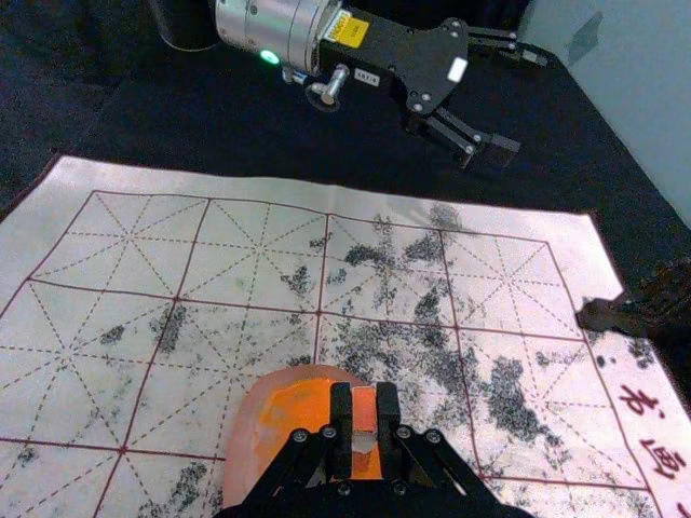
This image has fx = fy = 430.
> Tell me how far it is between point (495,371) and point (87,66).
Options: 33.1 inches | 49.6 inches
33.1 inches
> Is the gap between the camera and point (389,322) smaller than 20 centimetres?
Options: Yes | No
No
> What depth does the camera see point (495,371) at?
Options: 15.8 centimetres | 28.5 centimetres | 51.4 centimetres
28.5 centimetres
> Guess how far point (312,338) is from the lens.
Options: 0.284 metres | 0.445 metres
0.284 metres
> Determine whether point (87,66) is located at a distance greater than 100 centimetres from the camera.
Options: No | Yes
No
